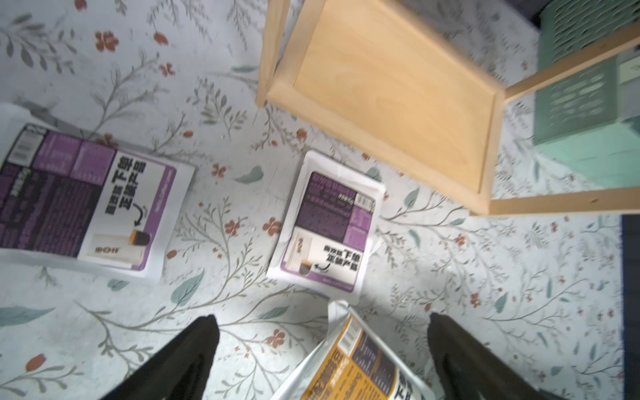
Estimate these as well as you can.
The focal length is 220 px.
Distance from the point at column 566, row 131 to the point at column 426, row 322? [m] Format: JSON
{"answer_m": 0.33}
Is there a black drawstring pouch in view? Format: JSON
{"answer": false}
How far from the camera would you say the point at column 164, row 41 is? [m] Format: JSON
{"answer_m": 0.20}
